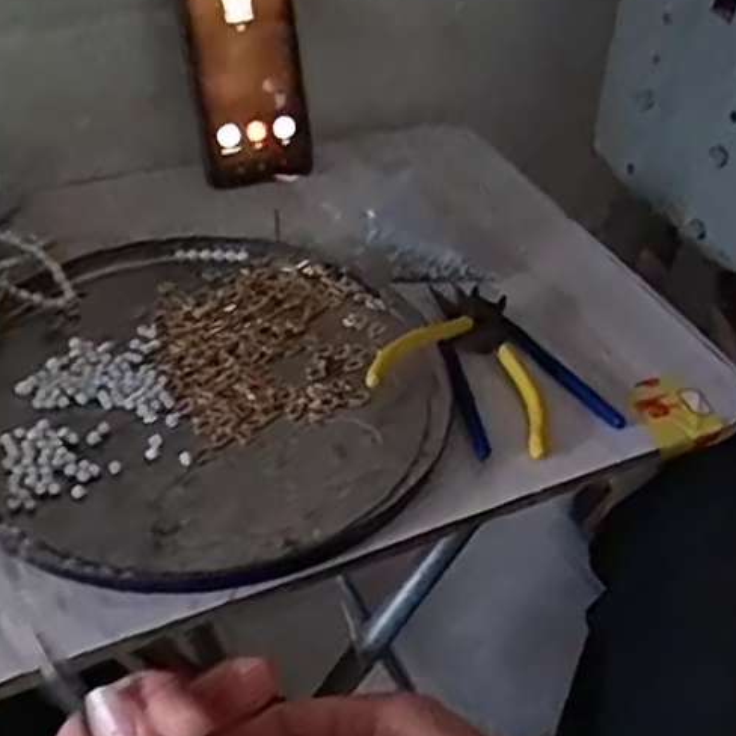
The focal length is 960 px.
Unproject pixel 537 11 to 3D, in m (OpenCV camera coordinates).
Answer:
(0.141, -0.292, 0.808)

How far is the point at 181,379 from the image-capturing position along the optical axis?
534mm

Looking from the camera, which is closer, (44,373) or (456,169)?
(44,373)

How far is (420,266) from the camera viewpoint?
0.630 metres

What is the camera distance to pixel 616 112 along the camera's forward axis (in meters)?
0.794

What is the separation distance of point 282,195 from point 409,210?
86 millimetres

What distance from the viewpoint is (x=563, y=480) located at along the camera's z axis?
48.9 cm

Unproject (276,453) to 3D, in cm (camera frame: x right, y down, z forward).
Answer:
(-4.7, 4.4, 49.7)

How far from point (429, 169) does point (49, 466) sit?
0.376 meters

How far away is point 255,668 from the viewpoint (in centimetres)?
27.0

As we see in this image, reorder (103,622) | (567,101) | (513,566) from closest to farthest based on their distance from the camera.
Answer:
(103,622) < (567,101) < (513,566)

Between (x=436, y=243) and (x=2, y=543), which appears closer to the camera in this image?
(x=2, y=543)

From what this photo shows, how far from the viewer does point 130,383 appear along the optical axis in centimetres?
53.0

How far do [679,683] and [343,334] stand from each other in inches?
12.54

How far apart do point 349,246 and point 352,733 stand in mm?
369

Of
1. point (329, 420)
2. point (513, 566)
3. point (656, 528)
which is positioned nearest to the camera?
point (329, 420)

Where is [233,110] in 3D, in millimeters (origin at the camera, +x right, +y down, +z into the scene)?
(-92, -176, 684)

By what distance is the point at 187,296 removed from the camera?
1.938 ft

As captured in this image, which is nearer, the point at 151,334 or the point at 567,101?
the point at 151,334

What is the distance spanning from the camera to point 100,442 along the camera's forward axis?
494 mm

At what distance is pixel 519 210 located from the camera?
0.705 metres

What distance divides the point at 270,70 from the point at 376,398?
280 mm

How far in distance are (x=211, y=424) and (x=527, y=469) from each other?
0.167 meters
